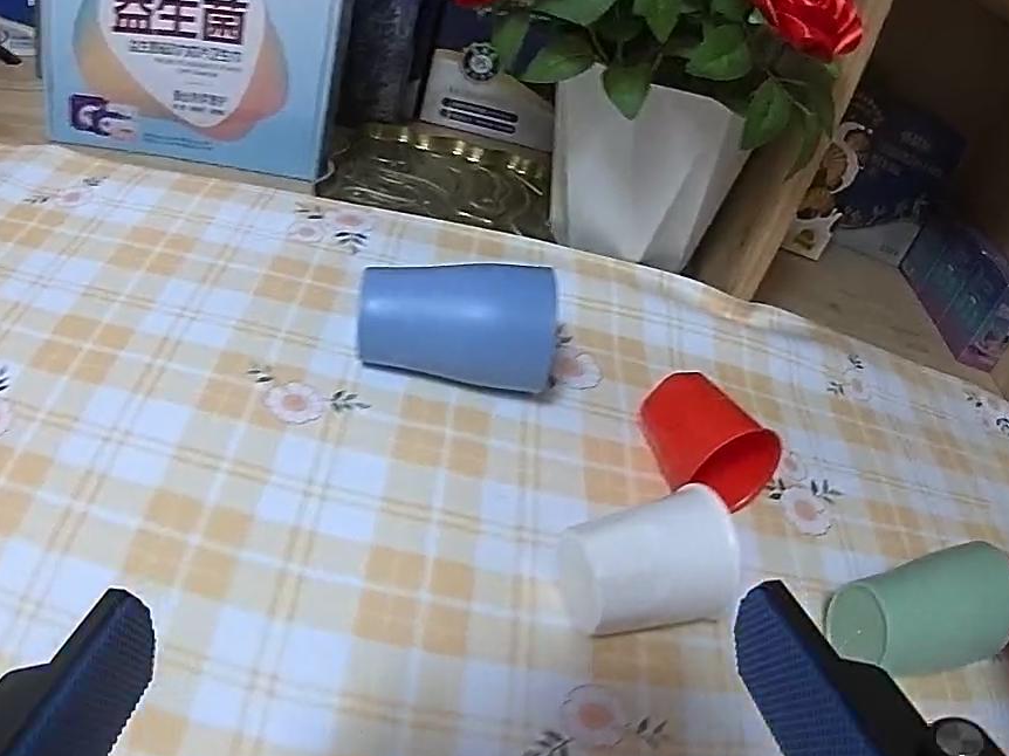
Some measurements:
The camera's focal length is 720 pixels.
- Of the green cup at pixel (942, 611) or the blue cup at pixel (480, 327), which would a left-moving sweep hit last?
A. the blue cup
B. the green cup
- A
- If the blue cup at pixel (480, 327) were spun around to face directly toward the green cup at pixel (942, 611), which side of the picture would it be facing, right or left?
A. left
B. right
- B
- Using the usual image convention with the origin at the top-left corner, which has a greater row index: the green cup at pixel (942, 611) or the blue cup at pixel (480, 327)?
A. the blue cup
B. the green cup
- B
